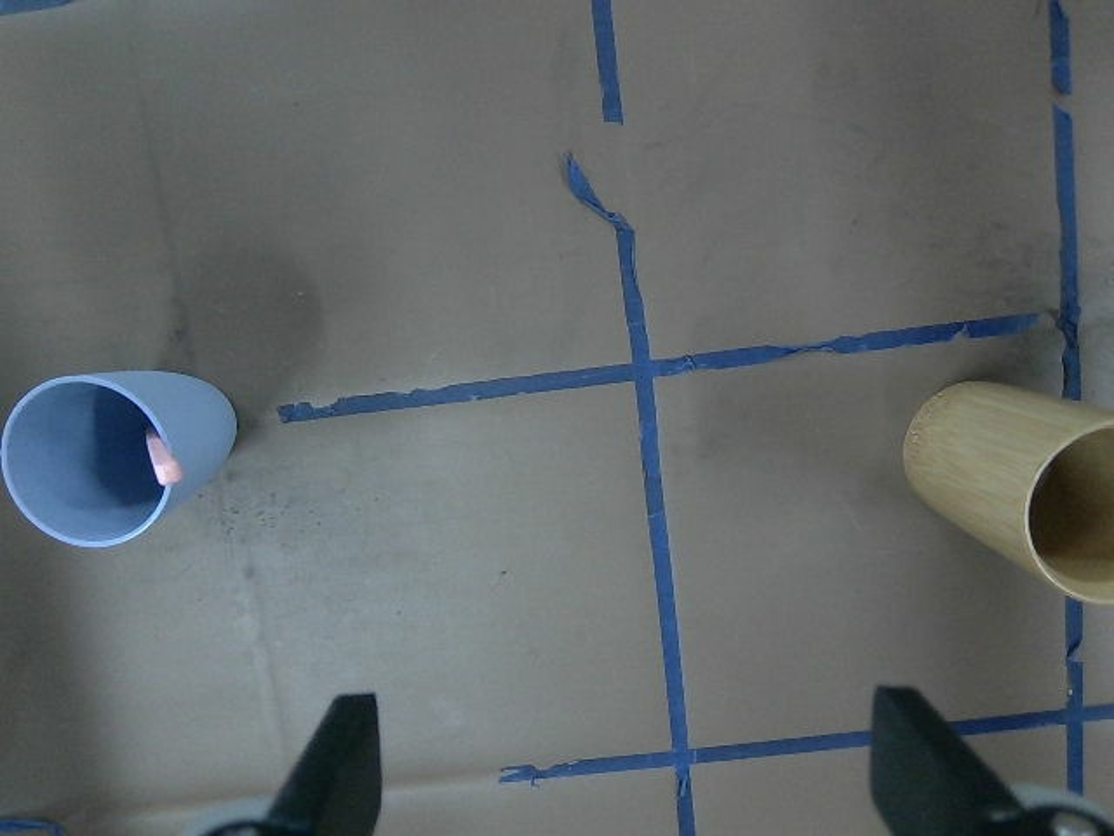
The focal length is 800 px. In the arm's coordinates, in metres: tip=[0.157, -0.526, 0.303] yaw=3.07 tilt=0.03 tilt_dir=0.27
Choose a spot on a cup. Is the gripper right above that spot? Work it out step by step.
Cup: at (201, 436)
Going straight down, the gripper lands at: (599, 464)
Offset right in the picture ≈ -0.196 m
Offset up in the picture ≈ 0.027 m
Picture right, in the arm's axes = (cos(yaw), sin(yaw)) = (cos(3.07), sin(3.07)) = (-0.997, 0.072)
Picture up, in the arm's axes = (-sin(yaw), cos(yaw)) = (-0.072, -0.997)
Move = offset right × picture right + offset up × picture up = -0.196 × (-0.997, 0.072) + 0.027 × (-0.072, -0.997) = (0.193, -0.041) m
Goal = tip + move = (0.157, -0.526) + (0.193, -0.041) = (0.350, -0.567) m
Length of the move = √(0.193² + (-0.041)²) = 0.197 m
Lined up (within 0.02 m)? 0.197 ≥ 0.02, so no
